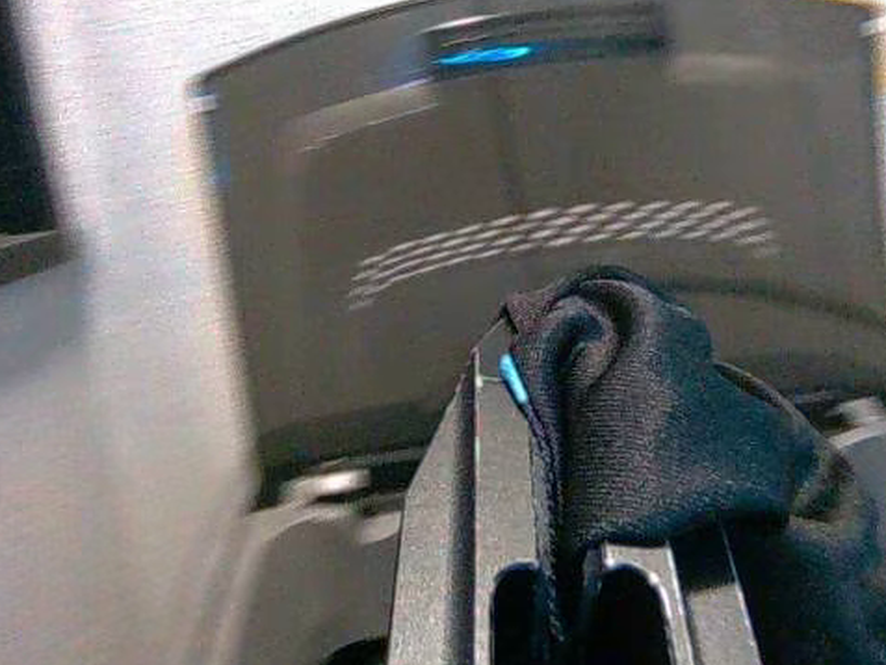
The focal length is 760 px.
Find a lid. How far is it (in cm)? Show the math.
Location: (428, 158)
Endpoints: (232, 253), (877, 164)
Apparent size = √((877 − 232)² + (253 − 164)²) = 651 px
Physical size ≈ 39.4 cm
Distance = focal length × physical size / apparent size = 760 × 39.4 / 651 = 46.0 cm
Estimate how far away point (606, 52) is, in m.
0.431
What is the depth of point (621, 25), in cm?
43.0
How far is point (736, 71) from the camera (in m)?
0.445
